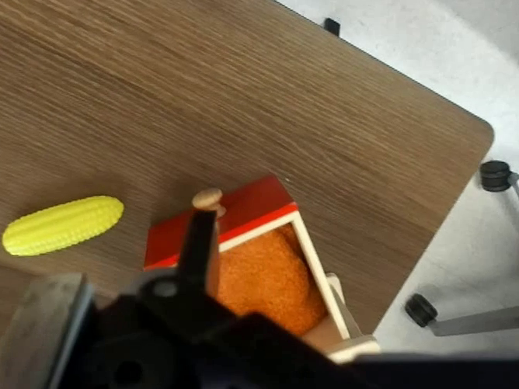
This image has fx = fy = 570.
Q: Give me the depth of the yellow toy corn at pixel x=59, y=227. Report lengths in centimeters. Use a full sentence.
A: In camera coordinates, the yellow toy corn at pixel x=59, y=227 has a depth of 43.8 centimeters.
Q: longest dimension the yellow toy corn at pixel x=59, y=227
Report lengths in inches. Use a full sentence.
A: Taking its longest dimension, the yellow toy corn at pixel x=59, y=227 measures about 3.7 inches.
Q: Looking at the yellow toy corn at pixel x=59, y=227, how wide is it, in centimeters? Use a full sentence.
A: The yellow toy corn at pixel x=59, y=227 is approximately 3.3 centimeters in width.
